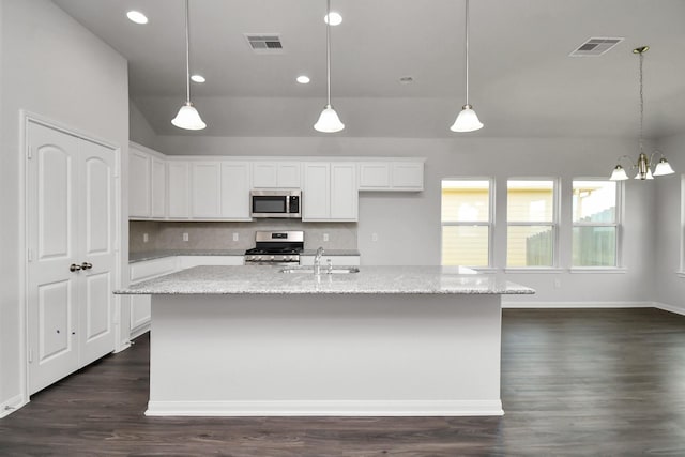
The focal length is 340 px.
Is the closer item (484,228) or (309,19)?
(309,19)

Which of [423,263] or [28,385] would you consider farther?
[423,263]

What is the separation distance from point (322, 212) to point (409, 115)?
1918mm

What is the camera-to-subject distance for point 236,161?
5.10 metres

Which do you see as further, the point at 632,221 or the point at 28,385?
the point at 632,221

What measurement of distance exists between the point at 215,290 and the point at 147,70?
126 inches

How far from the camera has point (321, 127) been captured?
251 cm

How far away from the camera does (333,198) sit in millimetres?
5160

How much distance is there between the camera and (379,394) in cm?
243

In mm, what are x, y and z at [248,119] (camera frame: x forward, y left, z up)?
(5078, 1395, 1626)

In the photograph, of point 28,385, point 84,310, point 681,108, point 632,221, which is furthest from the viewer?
point 632,221

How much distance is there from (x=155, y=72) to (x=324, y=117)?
271cm

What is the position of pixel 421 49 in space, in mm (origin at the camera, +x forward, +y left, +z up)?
(3418, -789, 1792)

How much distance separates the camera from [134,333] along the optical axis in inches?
157

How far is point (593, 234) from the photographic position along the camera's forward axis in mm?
5746

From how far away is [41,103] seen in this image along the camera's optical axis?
266 centimetres

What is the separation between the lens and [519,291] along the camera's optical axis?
2.12 m

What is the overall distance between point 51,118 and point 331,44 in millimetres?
2482

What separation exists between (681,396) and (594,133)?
411 cm

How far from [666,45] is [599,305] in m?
3.97

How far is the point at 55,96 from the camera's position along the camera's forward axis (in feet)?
9.14

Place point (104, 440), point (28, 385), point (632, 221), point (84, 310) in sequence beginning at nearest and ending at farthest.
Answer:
point (104, 440), point (28, 385), point (84, 310), point (632, 221)

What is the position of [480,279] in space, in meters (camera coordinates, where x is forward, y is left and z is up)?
(2.46, -0.99, -0.37)
